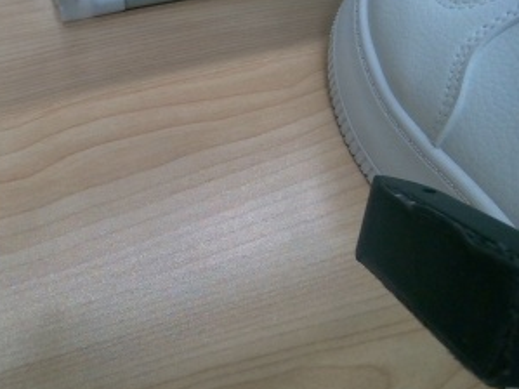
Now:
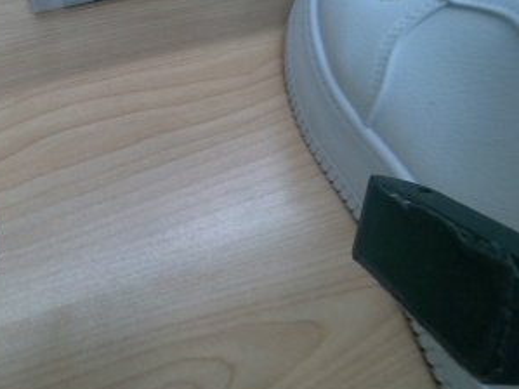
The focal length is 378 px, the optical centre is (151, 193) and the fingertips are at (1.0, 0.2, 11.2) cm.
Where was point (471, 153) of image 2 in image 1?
out of view
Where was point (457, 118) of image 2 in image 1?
out of view
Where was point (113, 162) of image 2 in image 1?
[148, 181]
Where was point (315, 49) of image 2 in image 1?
[367, 61]
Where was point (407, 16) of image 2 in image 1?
[484, 24]
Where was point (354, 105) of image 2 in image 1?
[419, 122]
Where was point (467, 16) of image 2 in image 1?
out of view
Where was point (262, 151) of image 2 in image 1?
[309, 171]
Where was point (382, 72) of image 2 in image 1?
[456, 86]
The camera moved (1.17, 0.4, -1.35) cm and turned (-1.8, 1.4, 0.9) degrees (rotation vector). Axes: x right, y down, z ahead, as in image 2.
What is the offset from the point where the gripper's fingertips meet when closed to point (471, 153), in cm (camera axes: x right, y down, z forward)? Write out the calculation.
Same point in image 1: out of view, so can't triangulate
Depth: about 11.6 cm
Right of the camera = (x - centre x) * depth / focal length = (471 - 151) * 11.6 / 378 = 9.8 cm
Down from the camera = (y - centre y) * depth / focal length = (153 - 193) * 11.6 / 378 = -1.2 cm
Offset = (right, down, depth) - fingertips = (9.8, -1.2, 11.6) - (1.0, 0.2, 11.2) = (8.8, -1.4, 0.4) cm
Is that point where the fingertips would close? no
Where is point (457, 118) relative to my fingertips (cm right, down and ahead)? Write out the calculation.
Same point in image 1: out of view, so can't triangulate
Depth: about 12.0 cm
Right of the camera = (x - centre x) * depth / focal length = (457 - 151) * 12.0 / 378 = 9.7 cm
Down from the camera = (y - centre y) * depth / focal length = (118 - 193) * 12.0 / 378 = -2.4 cm
Offset = (right, down, depth) - fingertips = (9.7, -2.4, 12.0) - (1.0, 0.2, 11.2) = (8.7, -2.6, 0.8) cm
Is that point where the fingertips would close? no
